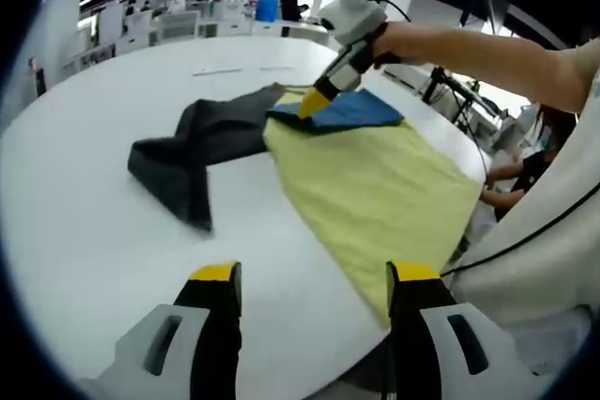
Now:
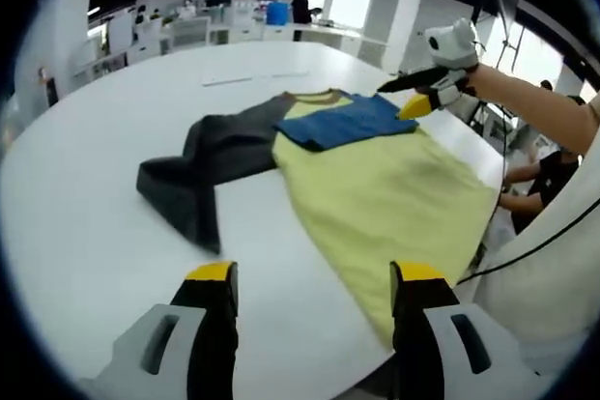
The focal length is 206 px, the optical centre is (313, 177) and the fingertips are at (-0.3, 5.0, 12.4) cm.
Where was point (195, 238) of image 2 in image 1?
[187, 216]
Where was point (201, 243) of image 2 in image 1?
[192, 221]
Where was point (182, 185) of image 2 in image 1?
[174, 164]
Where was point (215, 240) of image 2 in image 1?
[206, 218]
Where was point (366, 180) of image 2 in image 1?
[354, 166]
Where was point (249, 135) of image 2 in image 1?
[241, 120]
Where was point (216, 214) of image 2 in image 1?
[209, 193]
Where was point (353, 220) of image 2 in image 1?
[342, 202]
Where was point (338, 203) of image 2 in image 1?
[327, 186]
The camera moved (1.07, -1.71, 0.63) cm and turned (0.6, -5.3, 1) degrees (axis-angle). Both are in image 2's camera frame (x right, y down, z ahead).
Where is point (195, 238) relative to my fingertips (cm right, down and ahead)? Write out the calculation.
Match in image 1: (187, 216)
Lens distortion: too large to triangulate
Estimated depth ≈ 15.7 cm
Right of the camera ≈ -10.5 cm
Down from the camera ≈ 5.5 cm
From the fingertips = (right, down, depth) − fingertips = (-10.5, 5.5, 15.7) − (-0.3, 5.0, 12.4) = (-10.2, 0.5, 3.3) cm
Is that point where the fingertips would close? no
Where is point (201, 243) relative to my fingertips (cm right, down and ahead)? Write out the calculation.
Match in image 1: (192, 221)
Lens distortion: too large to triangulate
Estimated depth ≈ 15.9 cm
Right of the camera ≈ -10.1 cm
Down from the camera ≈ 6.0 cm
From the fingertips = (right, down, depth) − fingertips = (-10.1, 6.0, 15.9) − (-0.3, 5.0, 12.4) = (-9.8, 1.0, 3.5) cm
Is that point where the fingertips would close? no
